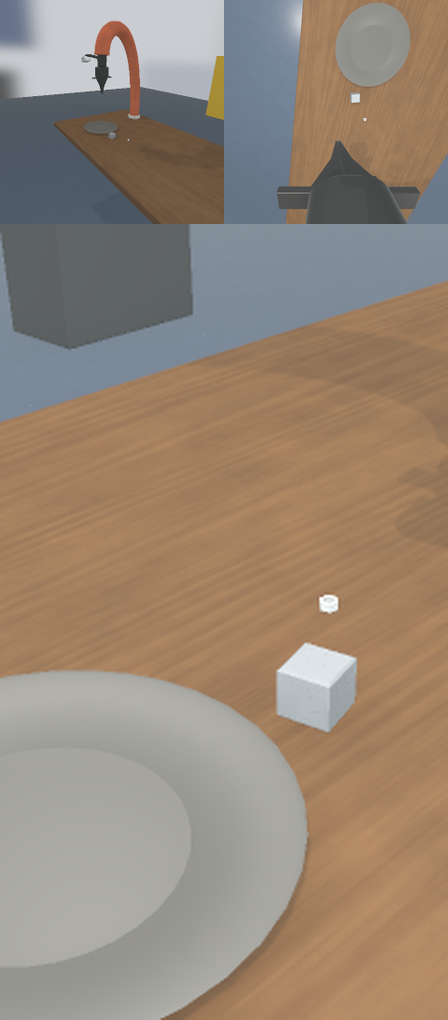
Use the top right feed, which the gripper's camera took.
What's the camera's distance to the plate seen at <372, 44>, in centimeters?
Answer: 36.9
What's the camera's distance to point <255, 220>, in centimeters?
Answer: 155.8
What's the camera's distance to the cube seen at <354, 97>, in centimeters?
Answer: 39.6
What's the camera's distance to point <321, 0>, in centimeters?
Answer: 32.3
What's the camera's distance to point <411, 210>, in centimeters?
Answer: 66.0
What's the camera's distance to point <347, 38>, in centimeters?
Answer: 35.2
